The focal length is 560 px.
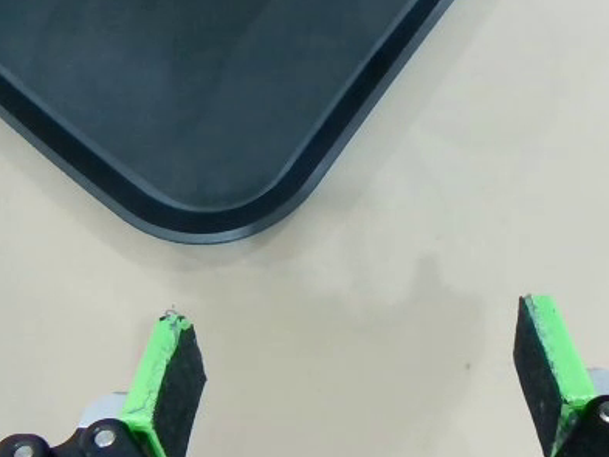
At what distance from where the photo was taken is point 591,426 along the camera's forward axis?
0.279 ft

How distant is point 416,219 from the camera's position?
0.250m

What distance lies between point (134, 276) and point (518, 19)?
226mm

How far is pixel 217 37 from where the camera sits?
25.0 centimetres

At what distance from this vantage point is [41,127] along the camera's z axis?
0.241 metres

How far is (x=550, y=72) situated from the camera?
25.7cm

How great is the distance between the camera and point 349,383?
24.2 cm

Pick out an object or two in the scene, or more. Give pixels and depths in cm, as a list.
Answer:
- black tray [62,109]: 24.7 cm

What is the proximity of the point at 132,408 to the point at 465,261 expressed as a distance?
0.594 feet

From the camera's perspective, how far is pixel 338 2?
0.252m

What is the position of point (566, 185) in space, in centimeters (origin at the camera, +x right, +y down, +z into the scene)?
(12.7, -2.0, 25.2)

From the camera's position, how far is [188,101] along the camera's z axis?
0.247 m

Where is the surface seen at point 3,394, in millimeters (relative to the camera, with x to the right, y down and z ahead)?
(-147, 81, 239)

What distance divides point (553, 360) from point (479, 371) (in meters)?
0.146

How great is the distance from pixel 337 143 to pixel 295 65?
1.64 inches
